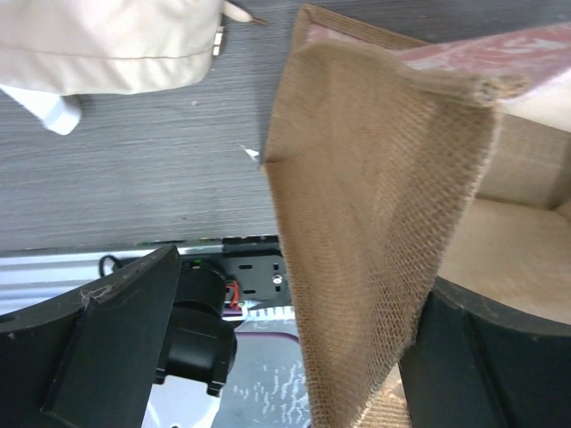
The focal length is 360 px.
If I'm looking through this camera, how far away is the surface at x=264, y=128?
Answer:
33.2 cm
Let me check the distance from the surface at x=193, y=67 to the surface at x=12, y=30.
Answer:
11.4 cm
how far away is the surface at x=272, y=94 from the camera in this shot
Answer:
31.5 cm
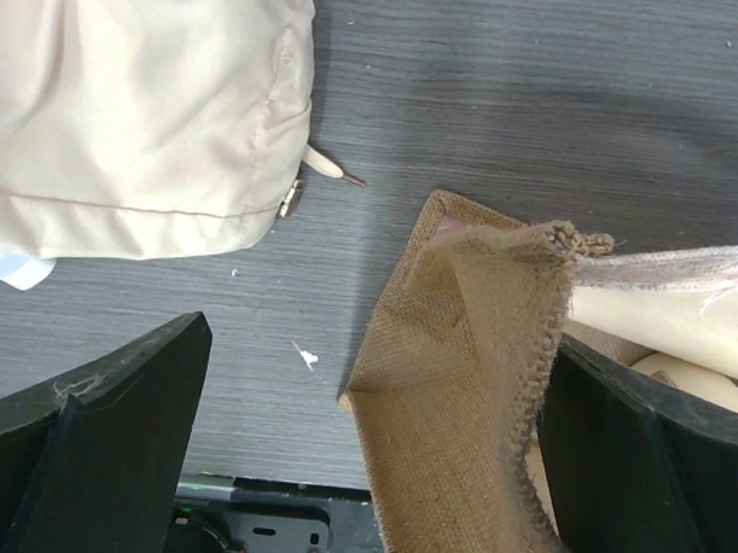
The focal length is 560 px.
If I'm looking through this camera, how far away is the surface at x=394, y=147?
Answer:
29.5 cm
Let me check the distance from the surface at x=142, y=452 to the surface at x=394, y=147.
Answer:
22.2 cm
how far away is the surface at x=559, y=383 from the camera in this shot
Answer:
12.5 cm
